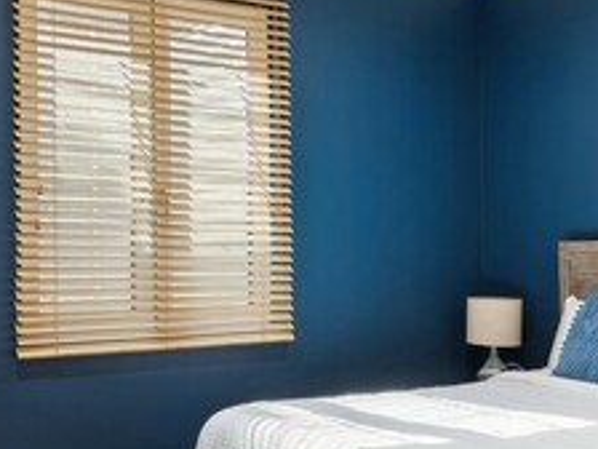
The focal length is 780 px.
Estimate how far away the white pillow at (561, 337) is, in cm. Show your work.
Edge pixels: (578, 297), (546, 369)
True span ~ 36.5 cm
Apparent span = sqrt((578 - 546)**2 + (369 - 297)**2) = 79 px
Distance from the camera = focal length * true span / apparent span = 780 * 36.5 / 79 = 360.4 cm
